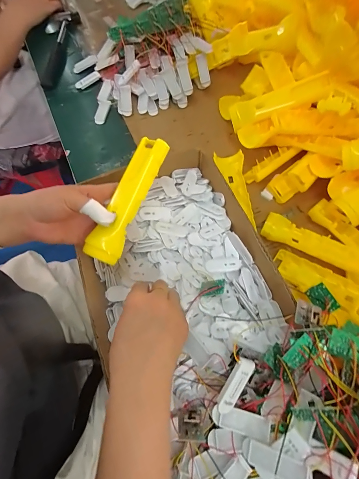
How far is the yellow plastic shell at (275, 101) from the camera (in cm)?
43.2
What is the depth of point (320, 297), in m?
0.313
